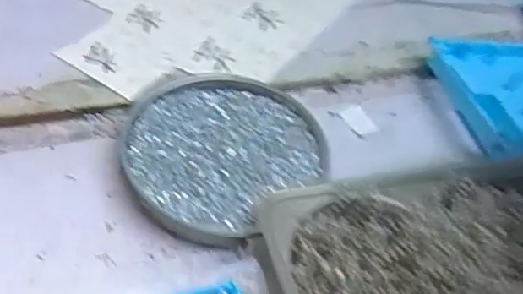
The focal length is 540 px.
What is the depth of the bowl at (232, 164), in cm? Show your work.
Opposite edges: (118, 157), (330, 159)
True size ≈ 14.7 cm
Size in pixels = √((330 − 118)² + (159 − 157)²) = 212 px
Distance from the camera = focal length × true size / size in pixels = 540 × 14.7 / 212 = 37.4 cm
